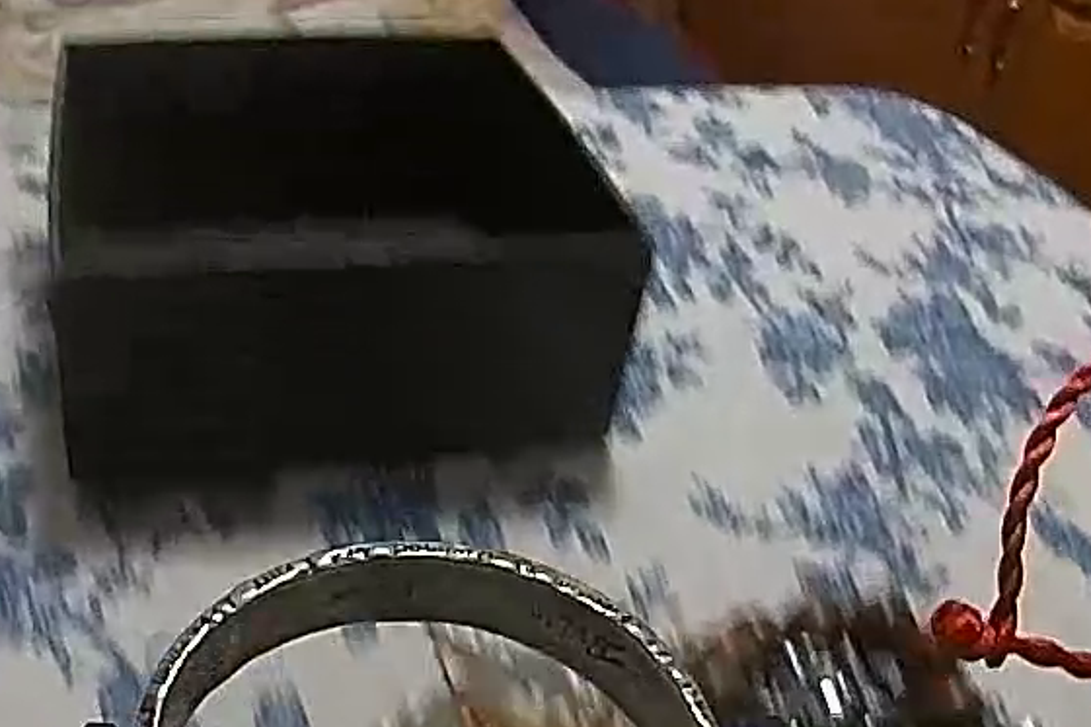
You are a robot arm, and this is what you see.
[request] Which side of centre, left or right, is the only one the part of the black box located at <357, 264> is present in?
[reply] left
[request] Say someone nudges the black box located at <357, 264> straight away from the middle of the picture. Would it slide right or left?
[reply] left
